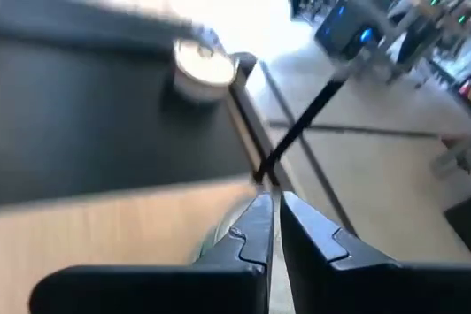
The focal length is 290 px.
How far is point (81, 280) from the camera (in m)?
0.03
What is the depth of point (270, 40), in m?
2.52
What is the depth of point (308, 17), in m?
3.37
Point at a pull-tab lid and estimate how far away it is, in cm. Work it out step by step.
Location: (204, 62)
Edge pixels: (174, 51), (235, 76)
Size in the image = √((235 - 174)² + (76 - 51)²) = 66 px
Real size ≈ 8.2 cm
Depth = focal length · real size / size in the image = 290 · 8.2 / 66 = 36.0 cm
